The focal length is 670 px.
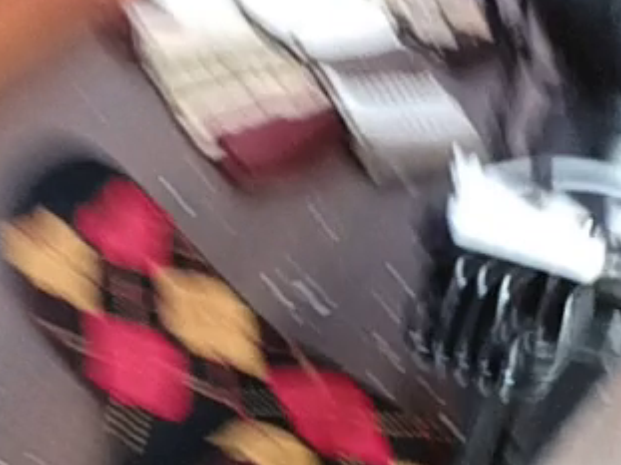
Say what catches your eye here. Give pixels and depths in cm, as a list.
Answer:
- socks (232, 392): 25.2 cm

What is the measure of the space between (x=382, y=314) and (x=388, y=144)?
4.42 inches

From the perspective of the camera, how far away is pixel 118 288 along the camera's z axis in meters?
0.279

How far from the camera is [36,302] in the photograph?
0.275 metres

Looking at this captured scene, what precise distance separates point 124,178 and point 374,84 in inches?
7.38

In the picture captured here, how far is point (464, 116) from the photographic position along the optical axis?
1.358ft

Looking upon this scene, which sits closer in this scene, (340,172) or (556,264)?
(556,264)

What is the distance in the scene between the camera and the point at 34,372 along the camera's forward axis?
26.1 cm

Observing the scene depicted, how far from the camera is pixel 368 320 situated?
30.2 cm

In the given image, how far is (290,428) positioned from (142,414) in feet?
0.186

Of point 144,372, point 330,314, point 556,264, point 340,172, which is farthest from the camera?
point 340,172

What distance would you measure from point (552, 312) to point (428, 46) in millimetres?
385

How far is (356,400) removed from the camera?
10.08 inches

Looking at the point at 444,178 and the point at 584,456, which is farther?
the point at 444,178

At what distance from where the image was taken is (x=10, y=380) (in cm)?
25.6

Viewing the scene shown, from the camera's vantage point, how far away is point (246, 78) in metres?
0.414

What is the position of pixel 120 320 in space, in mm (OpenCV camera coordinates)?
(-78, 37, 270)

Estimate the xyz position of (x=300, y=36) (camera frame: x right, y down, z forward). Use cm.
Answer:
(-0.7, -13.8, 46.2)
